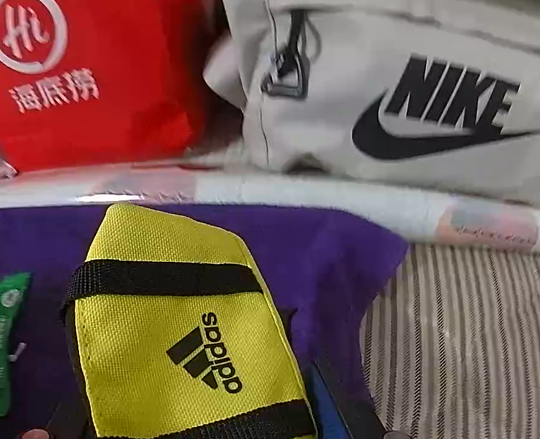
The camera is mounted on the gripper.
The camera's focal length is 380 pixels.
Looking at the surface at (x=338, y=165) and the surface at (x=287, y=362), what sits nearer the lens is the surface at (x=287, y=362).
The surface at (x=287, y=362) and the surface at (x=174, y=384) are 0.035 m apart.
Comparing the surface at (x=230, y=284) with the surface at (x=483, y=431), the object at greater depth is the surface at (x=483, y=431).
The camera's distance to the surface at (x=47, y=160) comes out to 0.330 m.
